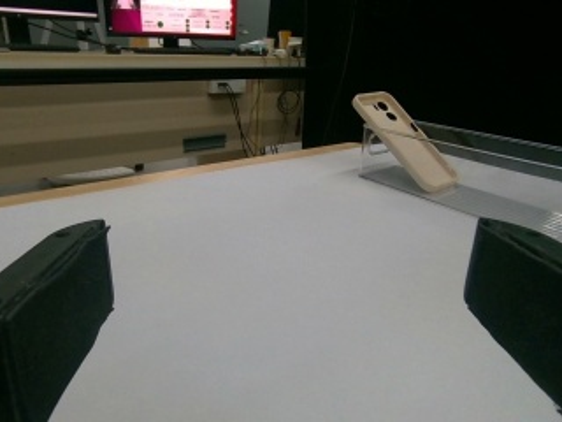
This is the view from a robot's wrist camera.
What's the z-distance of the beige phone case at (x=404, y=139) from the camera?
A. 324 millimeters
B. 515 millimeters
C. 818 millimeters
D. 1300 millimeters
B

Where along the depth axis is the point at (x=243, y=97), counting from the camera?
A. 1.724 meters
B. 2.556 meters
A

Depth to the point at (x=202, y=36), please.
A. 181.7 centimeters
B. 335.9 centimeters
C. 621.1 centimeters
A

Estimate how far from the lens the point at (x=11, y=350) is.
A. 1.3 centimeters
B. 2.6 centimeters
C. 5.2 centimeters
C

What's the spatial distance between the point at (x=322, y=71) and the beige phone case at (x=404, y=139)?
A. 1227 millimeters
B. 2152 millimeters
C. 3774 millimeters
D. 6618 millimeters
A

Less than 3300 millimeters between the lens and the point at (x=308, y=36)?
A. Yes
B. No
A

